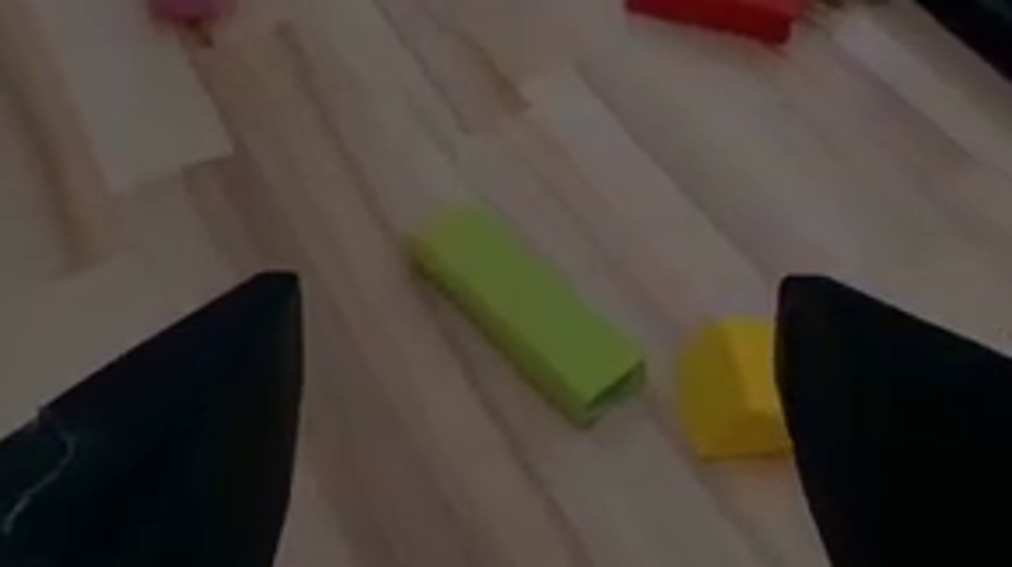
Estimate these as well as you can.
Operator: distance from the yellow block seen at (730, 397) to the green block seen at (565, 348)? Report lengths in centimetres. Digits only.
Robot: 4.4
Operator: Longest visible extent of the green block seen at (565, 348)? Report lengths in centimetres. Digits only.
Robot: 7.3
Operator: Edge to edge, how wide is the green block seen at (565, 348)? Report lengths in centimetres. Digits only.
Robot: 2.6
